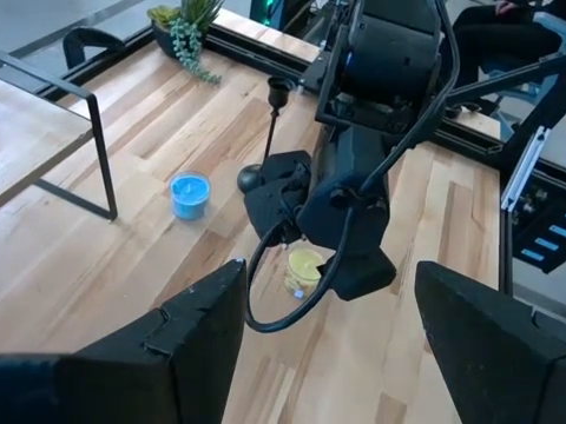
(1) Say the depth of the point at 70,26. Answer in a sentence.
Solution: The range from the camera to the point at 70,26 is 88 inches.
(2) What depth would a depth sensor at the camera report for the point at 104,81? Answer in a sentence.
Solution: The camera is separated from the point at 104,81 by 26 inches.
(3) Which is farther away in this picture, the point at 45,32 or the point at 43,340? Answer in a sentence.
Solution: Ranking the point at 45,32 and the point at 43,340 by depth, the farther comes out as the point at 45,32.
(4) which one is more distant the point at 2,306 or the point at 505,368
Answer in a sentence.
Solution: Of the point at 2,306 and the point at 505,368, the camera is farther from the point at 2,306.
